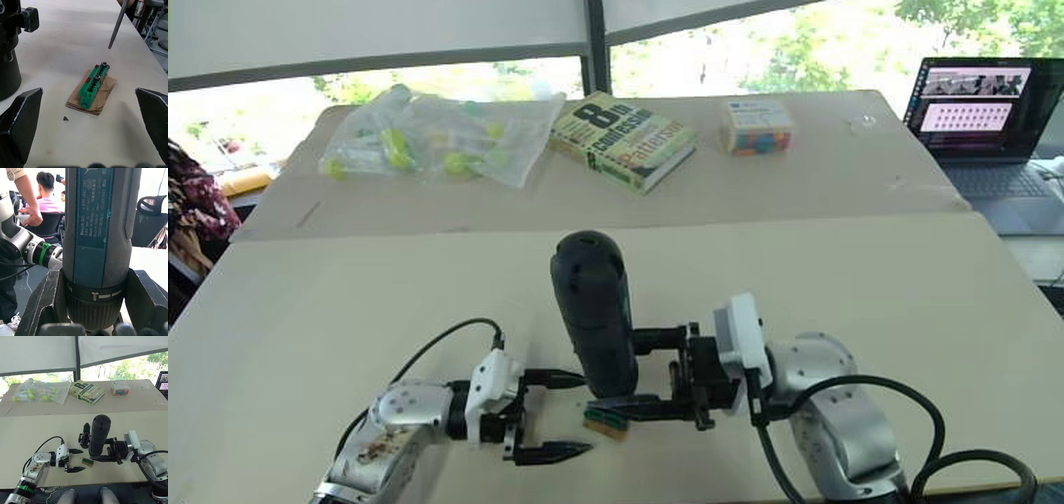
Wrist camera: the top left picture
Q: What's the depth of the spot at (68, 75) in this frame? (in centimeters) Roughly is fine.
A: Looks like 14 cm.
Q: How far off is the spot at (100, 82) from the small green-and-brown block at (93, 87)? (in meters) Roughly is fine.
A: 0.01 m or so.
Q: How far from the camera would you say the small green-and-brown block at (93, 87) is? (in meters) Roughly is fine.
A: 0.11 m.
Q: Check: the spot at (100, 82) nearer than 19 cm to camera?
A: yes
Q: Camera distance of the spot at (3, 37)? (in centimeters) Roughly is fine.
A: I'd estimate 7 cm.
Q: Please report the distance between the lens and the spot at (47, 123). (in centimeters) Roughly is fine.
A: Its depth is about 10 cm.
